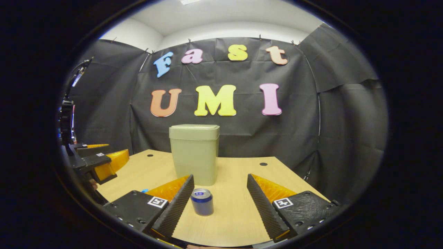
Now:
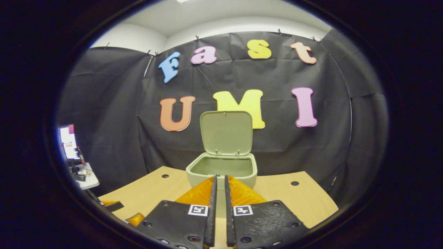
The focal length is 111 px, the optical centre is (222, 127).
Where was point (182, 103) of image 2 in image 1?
[171, 94]
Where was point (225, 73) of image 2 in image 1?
[207, 71]
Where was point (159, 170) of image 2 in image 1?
[145, 151]
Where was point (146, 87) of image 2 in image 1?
[141, 80]
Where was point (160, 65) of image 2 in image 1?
[154, 62]
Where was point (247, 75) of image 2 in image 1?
[224, 74]
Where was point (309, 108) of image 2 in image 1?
[274, 100]
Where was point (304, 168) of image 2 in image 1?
[273, 153]
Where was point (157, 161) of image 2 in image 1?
[143, 145]
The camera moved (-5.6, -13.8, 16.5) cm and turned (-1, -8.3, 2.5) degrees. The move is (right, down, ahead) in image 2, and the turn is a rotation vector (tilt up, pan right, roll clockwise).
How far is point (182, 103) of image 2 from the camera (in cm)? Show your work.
Match in image 1: (171, 94)
Lens distortion: too large to triangulate
Estimated depth ~ 80.5 cm
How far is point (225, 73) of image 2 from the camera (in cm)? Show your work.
Match in image 1: (207, 71)
Lens distortion: too large to triangulate
Estimated depth ~ 73.9 cm
